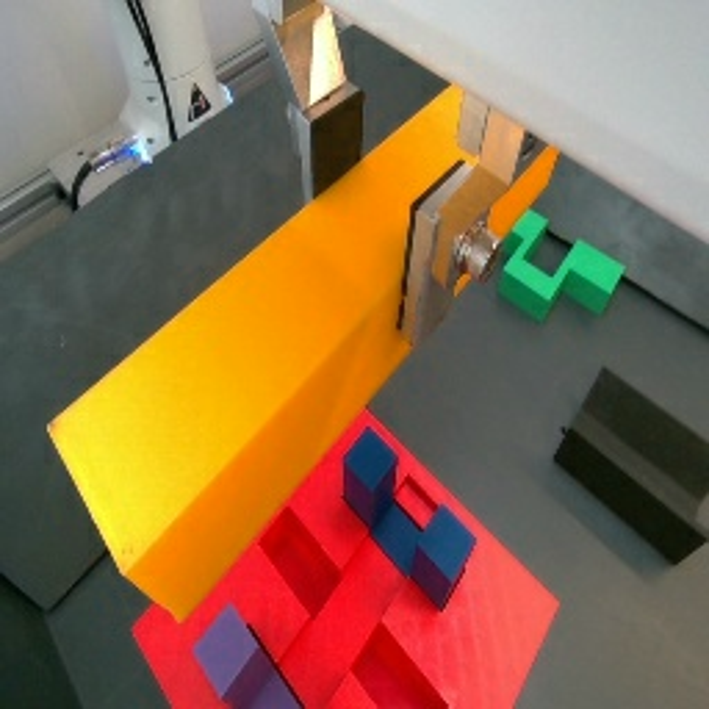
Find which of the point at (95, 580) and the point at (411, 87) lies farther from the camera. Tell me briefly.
The farther one is the point at (411, 87).
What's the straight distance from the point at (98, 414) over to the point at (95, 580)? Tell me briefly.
My estimate is 13.9 in.
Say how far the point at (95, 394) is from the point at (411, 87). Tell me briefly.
Close to 22.9 in.
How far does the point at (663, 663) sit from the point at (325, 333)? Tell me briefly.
They're about 15.6 in apart.
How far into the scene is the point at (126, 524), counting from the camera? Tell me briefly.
4.0 in from the camera.
